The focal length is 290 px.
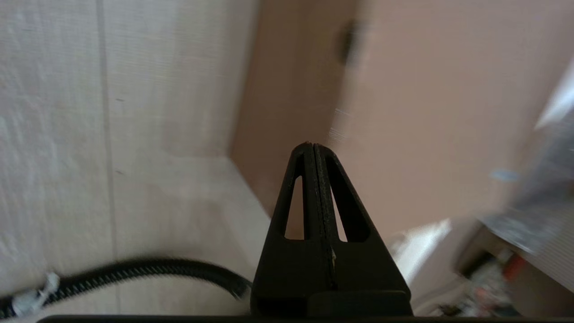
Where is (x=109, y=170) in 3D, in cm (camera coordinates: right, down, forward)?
(-16.6, 0.5, 27.1)

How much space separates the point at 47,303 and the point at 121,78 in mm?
250

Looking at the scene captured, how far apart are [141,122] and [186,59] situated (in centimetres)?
7.0

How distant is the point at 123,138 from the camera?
0.860 ft

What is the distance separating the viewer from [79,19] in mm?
203

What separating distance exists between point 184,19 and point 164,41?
0.02m

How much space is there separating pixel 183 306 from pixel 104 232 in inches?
7.67

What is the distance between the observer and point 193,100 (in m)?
0.27

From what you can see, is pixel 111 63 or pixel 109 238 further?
pixel 109 238

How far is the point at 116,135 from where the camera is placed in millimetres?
257

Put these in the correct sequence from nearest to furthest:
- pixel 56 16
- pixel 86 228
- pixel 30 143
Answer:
pixel 56 16 → pixel 30 143 → pixel 86 228

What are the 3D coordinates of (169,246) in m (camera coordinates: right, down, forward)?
(-0.144, 0.100, 0.356)

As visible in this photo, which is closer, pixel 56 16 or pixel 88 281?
pixel 56 16

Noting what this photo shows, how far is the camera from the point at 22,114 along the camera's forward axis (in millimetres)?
219

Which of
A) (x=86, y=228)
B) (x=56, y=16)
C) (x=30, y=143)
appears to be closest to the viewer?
(x=56, y=16)

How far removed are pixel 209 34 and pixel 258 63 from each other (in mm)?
48

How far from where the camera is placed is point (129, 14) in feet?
0.70

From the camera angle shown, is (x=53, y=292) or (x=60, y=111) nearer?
(x=60, y=111)

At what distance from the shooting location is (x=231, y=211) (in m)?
0.37

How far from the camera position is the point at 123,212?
0.990ft

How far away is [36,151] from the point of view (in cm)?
23.6

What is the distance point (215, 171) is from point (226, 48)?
0.434 ft

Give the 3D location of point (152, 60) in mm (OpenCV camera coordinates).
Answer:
(-110, -85, 238)
